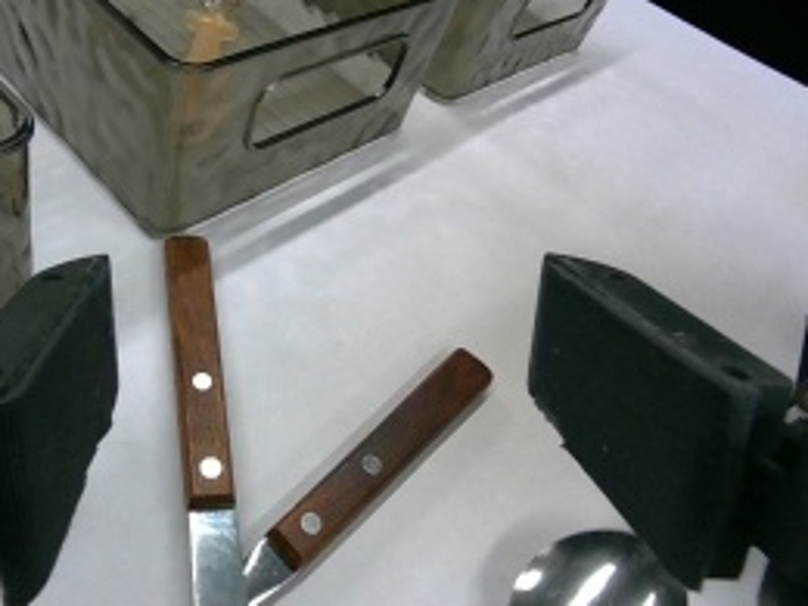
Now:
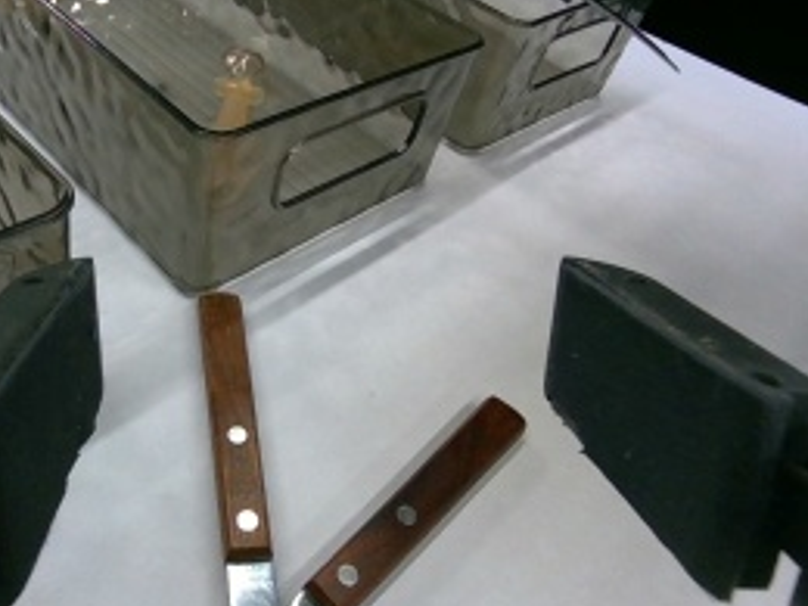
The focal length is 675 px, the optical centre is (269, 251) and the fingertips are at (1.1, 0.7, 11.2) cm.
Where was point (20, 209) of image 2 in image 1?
out of view
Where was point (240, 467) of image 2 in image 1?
[205, 414]
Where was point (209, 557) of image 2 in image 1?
[170, 503]
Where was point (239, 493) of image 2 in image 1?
[202, 440]
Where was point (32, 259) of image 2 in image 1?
out of view
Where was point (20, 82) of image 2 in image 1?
out of view
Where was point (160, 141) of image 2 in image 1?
[128, 72]
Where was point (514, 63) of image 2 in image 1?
[497, 11]
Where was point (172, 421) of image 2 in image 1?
[134, 365]
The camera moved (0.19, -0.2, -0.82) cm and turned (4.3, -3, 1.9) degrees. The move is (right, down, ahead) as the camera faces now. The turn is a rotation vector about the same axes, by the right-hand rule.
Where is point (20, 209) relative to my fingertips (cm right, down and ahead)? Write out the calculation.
In image 1: out of view, so can't triangulate
Depth by eye ≈ 21.1 cm
Right of the camera = (x - centre x) × depth / focal length = (20 - 269) × 21.1 / 675 = -7.8 cm
Down from the camera = (y - centre y) × depth / focal length = (209 - 251) × 21.1 / 675 = -1.3 cm
From the fingertips = (right, down, depth) - fingertips = (-7.8, -1.3, 21.1) - (1.1, 0.7, 11.2) = (-8.9, -2.0, 9.9) cm
Is that point where the fingertips would close? no
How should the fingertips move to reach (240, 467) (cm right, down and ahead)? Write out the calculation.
In image 1: (205, 414)
Lens distortion: small
Corrected for the turn = (205, 414) rotated by (-4.3, 3, -1.9) degrees = (246, 470)
Shift in x = 246 - 240 = 6 px, too small to triangulate
Depth by eye ≈ 20.1 cm
Right of the camera = (x - centre x) × depth / focal length = (240 - 269) × 20.1 / 675 = -0.9 cm
Down from the camera = (y - centre y) × depth / focal length = (467 - 251) × 20.1 / 675 = 6.4 cm
From the fingertips = (right, down, depth) - fingertips = (-0.9, 6.4, 20.1) - (1.1, 0.7, 11.2) = (-2.0, 5.7, 8.9) cm
Is that point where the fingertips would close? no
